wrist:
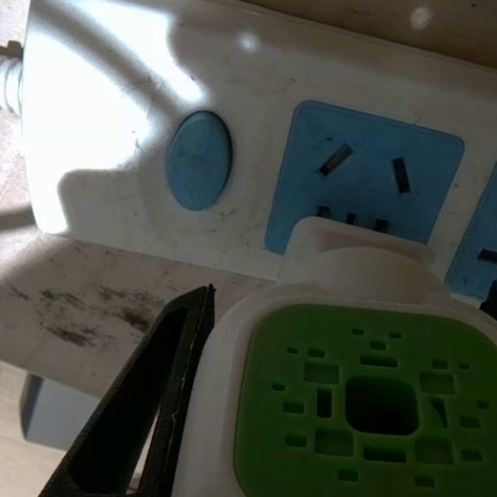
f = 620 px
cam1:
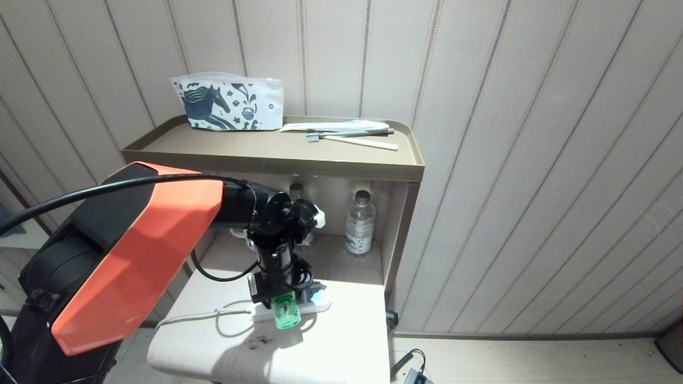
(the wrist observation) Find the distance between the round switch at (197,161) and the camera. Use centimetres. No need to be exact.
Roughly 13 centimeters.
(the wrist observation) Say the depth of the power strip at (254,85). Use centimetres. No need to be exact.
Roughly 12 centimeters.
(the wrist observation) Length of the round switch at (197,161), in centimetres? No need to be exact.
Roughly 2 centimeters.
